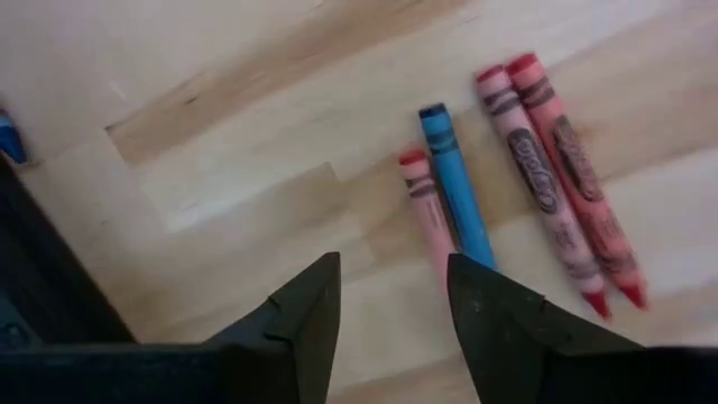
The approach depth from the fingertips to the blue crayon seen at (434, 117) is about 0.013m.
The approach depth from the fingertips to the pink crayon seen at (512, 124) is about 0.011m.
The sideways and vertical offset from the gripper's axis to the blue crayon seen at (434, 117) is 0.011m right and 0.043m up.
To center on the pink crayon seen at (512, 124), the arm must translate right.
